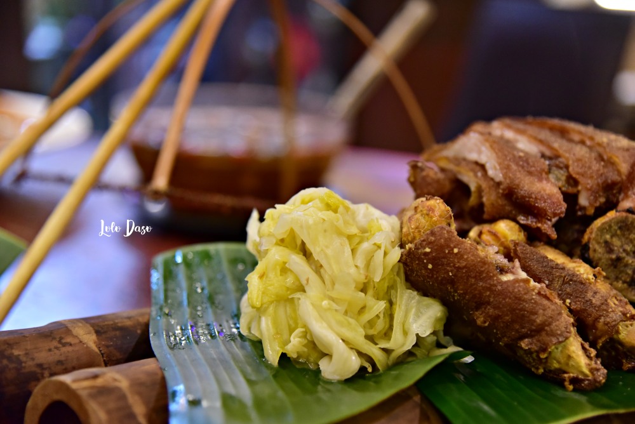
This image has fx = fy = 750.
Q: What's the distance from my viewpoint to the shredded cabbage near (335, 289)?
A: 31.4 cm, roughly.
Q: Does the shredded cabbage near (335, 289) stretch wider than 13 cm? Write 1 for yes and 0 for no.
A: 0
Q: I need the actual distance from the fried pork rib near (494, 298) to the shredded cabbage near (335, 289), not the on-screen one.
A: The distance is about 6.5 cm.
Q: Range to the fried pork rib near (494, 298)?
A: Somewhere near 30.6 cm.
